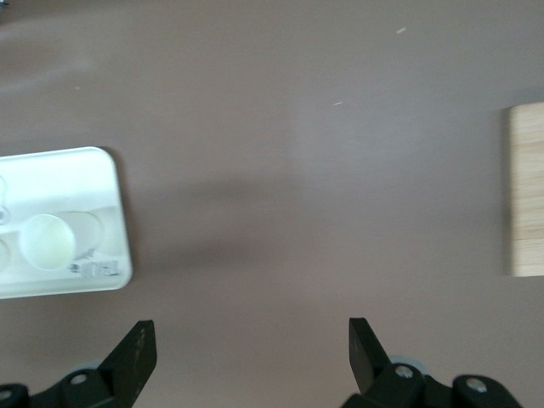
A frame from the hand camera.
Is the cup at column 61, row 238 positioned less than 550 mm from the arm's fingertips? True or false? True.
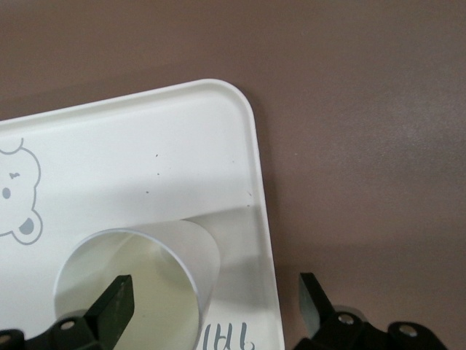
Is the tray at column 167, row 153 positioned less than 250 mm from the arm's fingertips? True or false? True.
